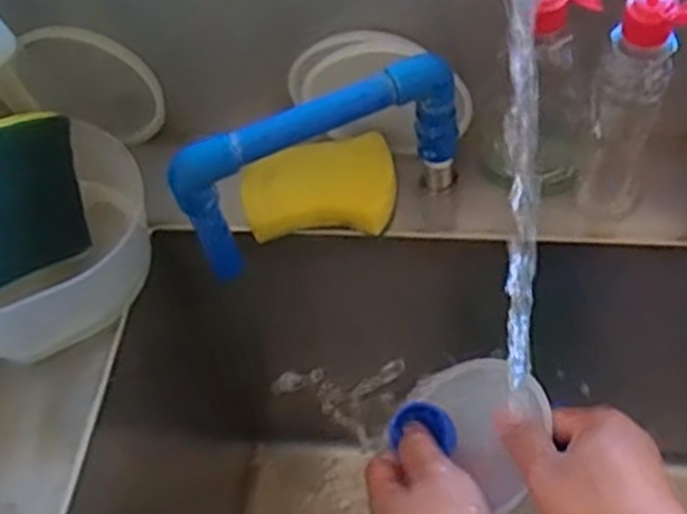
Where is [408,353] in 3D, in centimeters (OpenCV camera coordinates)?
(6.8, 9.9, 87.2)

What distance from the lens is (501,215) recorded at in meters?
0.60

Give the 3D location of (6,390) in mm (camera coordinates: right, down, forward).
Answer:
(-215, 85, 547)

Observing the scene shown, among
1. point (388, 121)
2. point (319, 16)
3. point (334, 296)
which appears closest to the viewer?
point (319, 16)

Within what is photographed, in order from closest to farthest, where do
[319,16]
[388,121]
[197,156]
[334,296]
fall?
[197,156] < [319,16] < [388,121] < [334,296]

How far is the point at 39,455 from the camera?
0.52 meters

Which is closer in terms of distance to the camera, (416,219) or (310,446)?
(416,219)

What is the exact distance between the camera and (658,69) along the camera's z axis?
0.47 metres

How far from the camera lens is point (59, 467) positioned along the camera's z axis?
0.52m

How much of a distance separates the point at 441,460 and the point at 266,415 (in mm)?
397

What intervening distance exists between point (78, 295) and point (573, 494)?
31.2 cm

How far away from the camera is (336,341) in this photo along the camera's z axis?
2.859 feet

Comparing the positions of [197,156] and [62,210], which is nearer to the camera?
[197,156]

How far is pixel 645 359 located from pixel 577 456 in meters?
0.48

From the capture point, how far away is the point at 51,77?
59.1 cm

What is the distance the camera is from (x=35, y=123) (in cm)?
53.7

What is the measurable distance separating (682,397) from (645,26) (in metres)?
0.55

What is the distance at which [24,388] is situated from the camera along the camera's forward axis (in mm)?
550

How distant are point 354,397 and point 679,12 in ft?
1.22

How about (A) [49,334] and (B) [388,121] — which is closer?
(A) [49,334]

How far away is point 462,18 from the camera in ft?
1.71

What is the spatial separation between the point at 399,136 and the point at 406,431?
20.7 centimetres

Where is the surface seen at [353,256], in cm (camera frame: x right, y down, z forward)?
(1.0, -0.1, 85.3)
